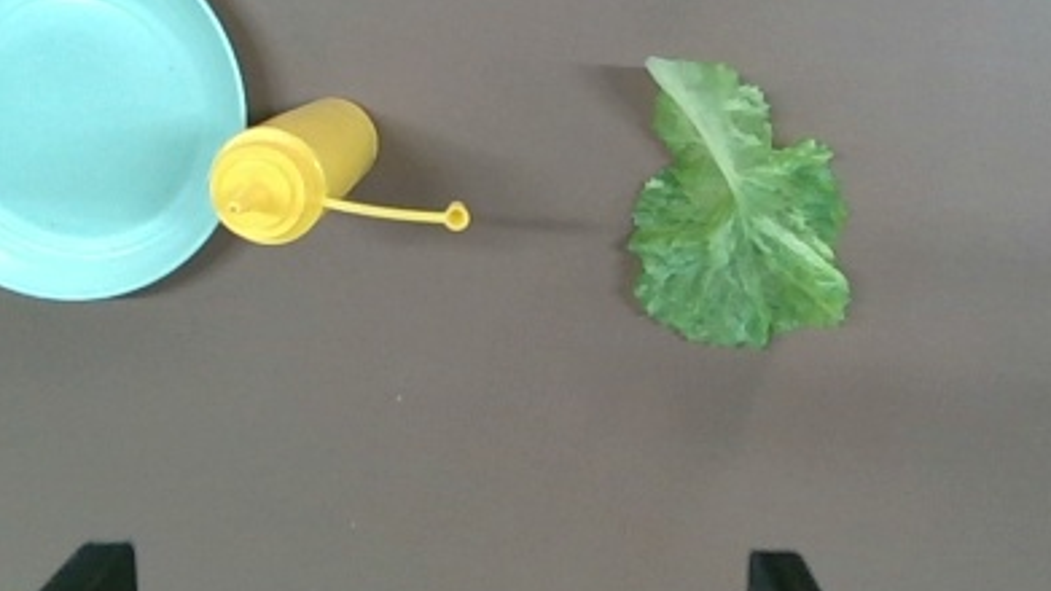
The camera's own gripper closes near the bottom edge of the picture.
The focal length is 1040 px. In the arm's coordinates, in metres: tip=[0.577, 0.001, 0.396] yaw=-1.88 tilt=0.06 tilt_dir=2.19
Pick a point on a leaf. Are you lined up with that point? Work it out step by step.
Leaf: at (737, 224)
Where the gripper would land: (519, 184)
Gap right in the picture ≈ 0.113 m
Gap up in the picture ≈ -0.018 m
Picture right, in the arm's axes = (cos(yaw), sin(yaw)) = (cos(-1.88), sin(-1.88)) = (-0.304, -0.953)
Picture up, in the arm's axes = (-sin(yaw), cos(yaw)) = (0.953, -0.304)
Move = gap right * picture right + gap up * picture up = 0.113 * (-0.304, -0.953) + (-0.018) * (0.953, -0.304) = (-0.052, -0.102) m
Target = tip + move = (0.577, 0.001) + (-0.052, -0.102) = (0.525, -0.101) m
Length of the move = sqrt((-0.052)^2 + (-0.102)^2) = 0.114 m
Lined up (within 0.02 m)? 0.114 >= 0.02, so no
